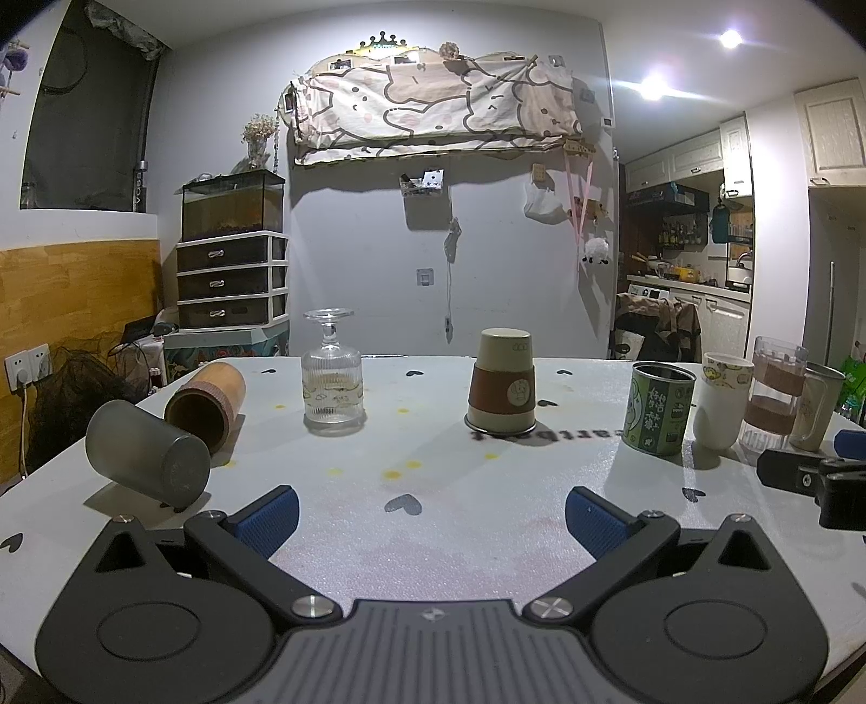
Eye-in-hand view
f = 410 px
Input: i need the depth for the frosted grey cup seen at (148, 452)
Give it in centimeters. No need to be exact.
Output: Roughly 25 cm from the viewpoint.
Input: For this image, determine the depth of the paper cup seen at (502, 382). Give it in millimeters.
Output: 413 mm or so.
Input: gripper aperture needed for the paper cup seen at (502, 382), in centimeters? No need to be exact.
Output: Close to 7 cm.
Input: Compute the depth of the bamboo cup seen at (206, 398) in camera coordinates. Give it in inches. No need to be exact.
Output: About 15 in from the camera.
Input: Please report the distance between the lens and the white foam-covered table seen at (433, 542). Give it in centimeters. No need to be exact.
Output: Maybe 26 cm.
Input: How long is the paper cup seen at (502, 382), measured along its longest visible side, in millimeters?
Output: I'd guess 114 mm.
